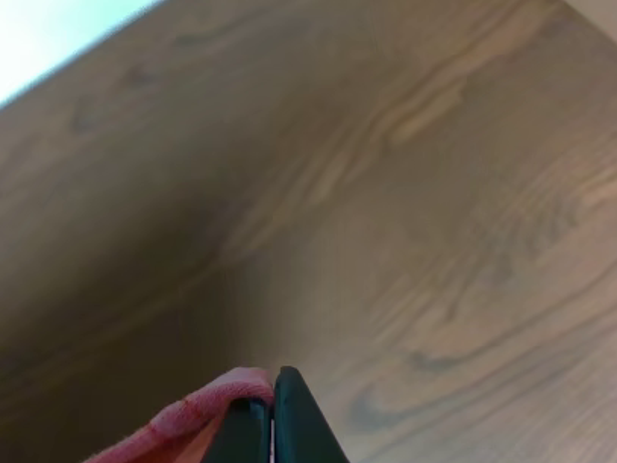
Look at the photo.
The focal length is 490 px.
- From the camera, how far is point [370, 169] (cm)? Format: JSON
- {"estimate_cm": 54.5}
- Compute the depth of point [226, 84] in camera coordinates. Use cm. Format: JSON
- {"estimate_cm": 58.3}
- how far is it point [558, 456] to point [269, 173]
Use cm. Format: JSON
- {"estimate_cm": 38.9}
